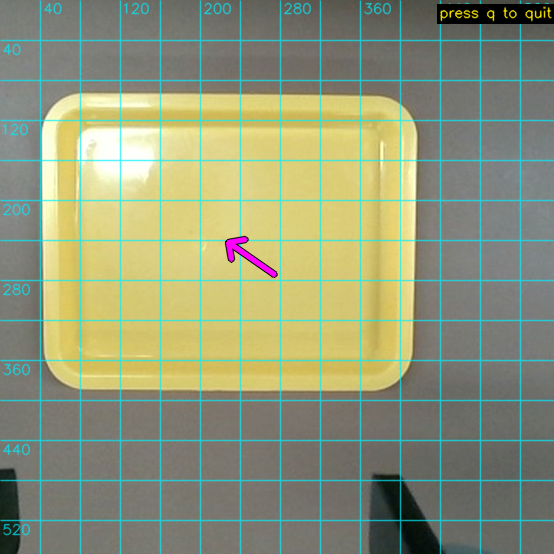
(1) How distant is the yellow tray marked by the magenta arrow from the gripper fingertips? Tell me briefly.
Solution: 41.0 cm in a straight line.
